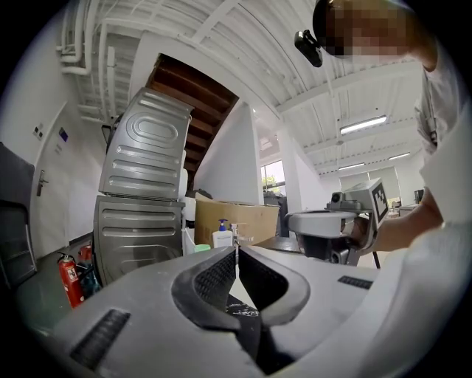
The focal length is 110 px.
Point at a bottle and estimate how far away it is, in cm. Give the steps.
Location: (222, 236)
Endpoints: (212, 233), (232, 233)
Span in pixels = 232 - 212 = 20 px
Physical span ≈ 9.1 cm
Distance from the camera = focal length × physical span / span in pixels = 110 × 9.1 / 20 = 50.0 cm
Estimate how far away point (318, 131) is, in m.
2.38
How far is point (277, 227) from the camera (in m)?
1.58
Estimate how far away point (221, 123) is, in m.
1.74
